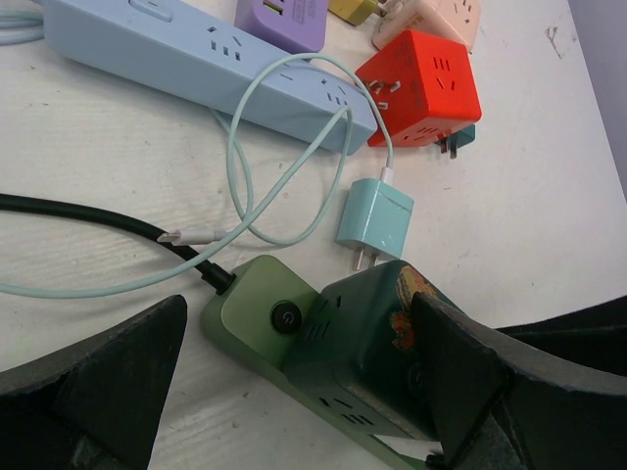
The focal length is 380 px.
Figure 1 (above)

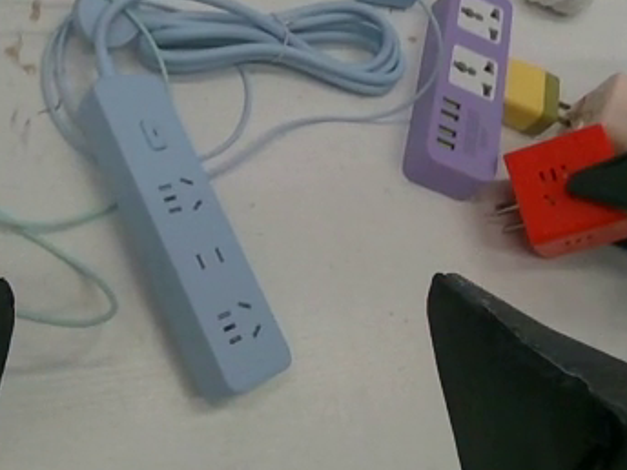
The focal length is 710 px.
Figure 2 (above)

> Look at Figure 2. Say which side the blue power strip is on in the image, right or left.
Left.
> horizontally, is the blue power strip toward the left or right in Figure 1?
Left.
